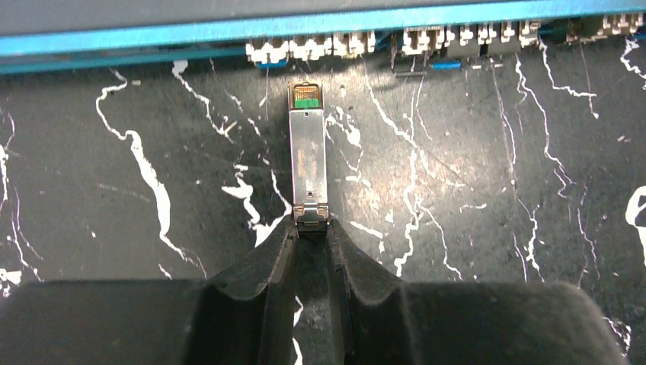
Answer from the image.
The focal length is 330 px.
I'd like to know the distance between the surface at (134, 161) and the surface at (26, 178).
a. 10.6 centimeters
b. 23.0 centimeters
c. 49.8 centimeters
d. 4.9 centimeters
d
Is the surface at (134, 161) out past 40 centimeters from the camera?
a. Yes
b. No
b
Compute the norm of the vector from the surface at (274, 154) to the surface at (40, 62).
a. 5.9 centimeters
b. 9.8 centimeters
b
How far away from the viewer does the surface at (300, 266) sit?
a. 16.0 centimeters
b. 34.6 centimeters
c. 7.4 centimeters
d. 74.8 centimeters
a
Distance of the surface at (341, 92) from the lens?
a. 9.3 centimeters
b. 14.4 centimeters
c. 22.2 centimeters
b
